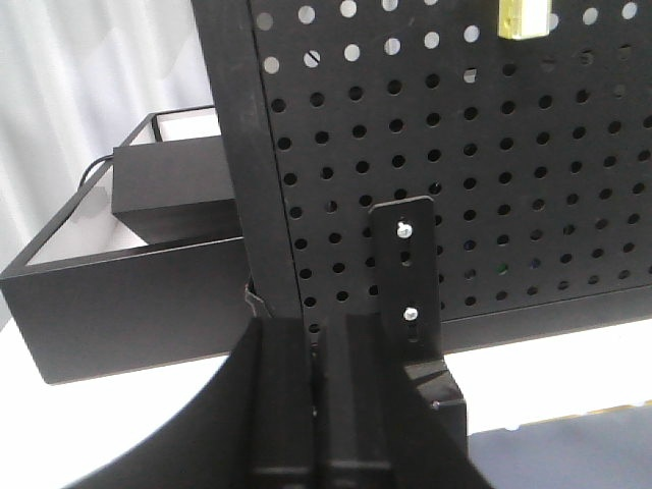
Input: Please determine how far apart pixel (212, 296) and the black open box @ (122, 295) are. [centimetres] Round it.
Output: It's about 5 centimeters.
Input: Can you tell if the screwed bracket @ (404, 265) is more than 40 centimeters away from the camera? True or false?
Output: False.
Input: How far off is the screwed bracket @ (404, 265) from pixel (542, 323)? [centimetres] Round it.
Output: It's about 9 centimeters.
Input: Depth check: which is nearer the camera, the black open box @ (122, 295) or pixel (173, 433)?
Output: Pixel (173, 433) is nearer the lens.
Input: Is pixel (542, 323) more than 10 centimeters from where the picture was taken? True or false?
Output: True.
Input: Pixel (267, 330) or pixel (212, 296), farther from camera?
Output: The farther one is pixel (212, 296).
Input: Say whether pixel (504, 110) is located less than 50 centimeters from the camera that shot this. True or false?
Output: True.
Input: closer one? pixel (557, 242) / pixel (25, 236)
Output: Closer: pixel (557, 242)
